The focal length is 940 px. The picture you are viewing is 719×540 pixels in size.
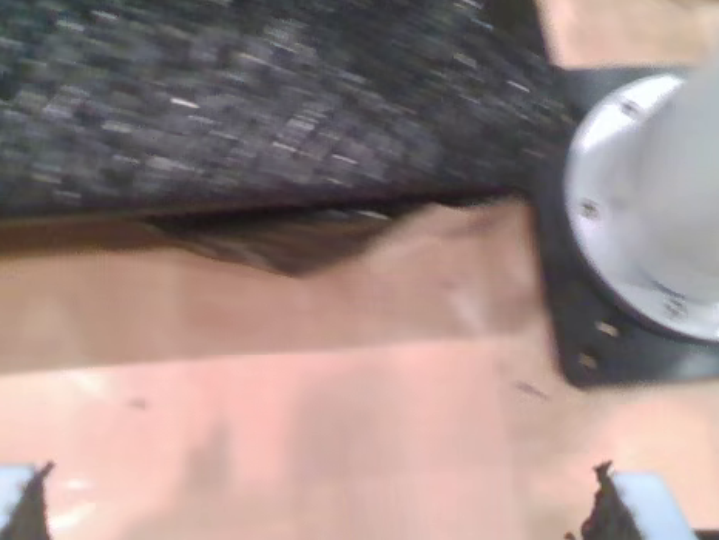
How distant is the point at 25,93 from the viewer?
0.936 ft

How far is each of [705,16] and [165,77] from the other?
0.285 metres

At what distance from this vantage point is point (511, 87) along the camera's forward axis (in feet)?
1.034

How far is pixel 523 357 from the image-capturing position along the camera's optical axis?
38.6 cm

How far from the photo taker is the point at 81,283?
365 mm

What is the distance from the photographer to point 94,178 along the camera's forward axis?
28.3cm

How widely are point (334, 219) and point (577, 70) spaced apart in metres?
0.166

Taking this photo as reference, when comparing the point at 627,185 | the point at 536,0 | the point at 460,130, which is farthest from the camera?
the point at 627,185

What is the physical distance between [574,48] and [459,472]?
0.204 m

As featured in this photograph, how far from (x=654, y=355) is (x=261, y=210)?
0.180 m

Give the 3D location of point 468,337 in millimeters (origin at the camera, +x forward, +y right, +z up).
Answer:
(384, 44, -27)

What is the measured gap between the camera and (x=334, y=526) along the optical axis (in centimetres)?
35.3

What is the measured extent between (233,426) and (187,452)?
19mm

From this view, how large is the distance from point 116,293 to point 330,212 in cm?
10.1

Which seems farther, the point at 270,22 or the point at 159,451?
the point at 159,451

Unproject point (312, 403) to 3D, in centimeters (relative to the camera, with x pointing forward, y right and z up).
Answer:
(36.5, -1.8, -5.1)

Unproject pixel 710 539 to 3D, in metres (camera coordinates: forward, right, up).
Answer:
(0.121, 0.044, -0.034)

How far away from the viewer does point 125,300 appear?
1.200 ft

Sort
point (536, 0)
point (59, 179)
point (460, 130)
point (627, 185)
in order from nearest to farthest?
point (59, 179) → point (460, 130) → point (536, 0) → point (627, 185)

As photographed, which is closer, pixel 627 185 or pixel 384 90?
pixel 384 90

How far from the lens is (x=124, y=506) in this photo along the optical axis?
13.50 inches

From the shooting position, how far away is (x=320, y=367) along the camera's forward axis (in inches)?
14.57

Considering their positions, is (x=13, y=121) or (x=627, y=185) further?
(x=627, y=185)
